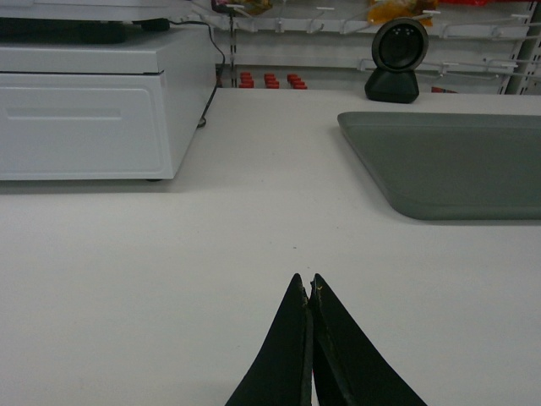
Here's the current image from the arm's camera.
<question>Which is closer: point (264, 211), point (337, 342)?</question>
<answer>point (337, 342)</answer>
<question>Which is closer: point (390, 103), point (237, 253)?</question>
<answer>point (237, 253)</answer>
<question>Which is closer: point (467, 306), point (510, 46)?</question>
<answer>point (467, 306)</answer>
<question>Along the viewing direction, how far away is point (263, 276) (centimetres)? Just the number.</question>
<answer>21.5</answer>
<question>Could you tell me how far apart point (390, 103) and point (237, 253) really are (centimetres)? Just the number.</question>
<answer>52.3</answer>
